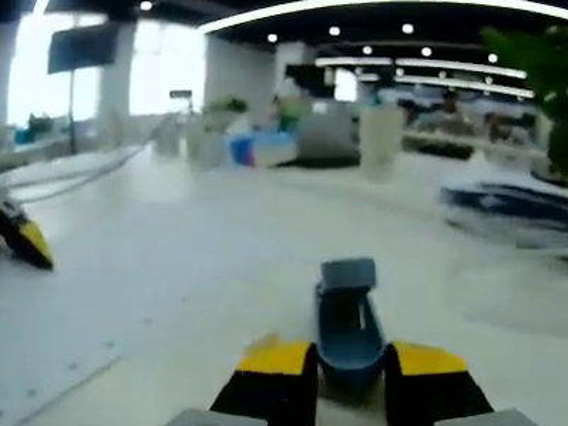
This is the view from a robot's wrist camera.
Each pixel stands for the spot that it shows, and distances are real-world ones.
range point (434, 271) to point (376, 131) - 36 cm
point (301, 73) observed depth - 382 cm
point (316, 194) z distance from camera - 41 cm
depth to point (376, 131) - 51 cm
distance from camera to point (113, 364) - 12 cm
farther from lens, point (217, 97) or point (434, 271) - point (217, 97)
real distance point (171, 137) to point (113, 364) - 76 cm
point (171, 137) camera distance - 79 cm
